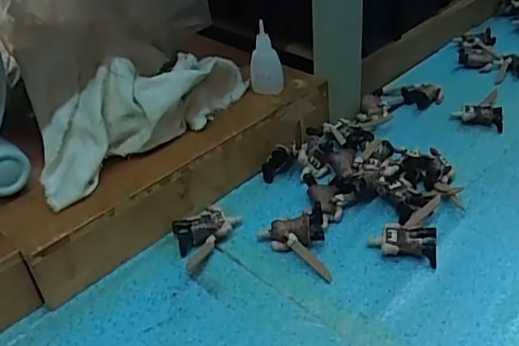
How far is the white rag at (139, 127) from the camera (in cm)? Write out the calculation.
Edge pixels: (40, 180), (238, 66)
Real span ≈ 21.4 cm
Span in pixels = √((238 − 40)² + (180 − 66)²) = 228 px
Focal length ≈ 550 px
Distance = focal length × real span ÷ span in pixels = 550 × 21.4 ÷ 228 = 51.6 cm
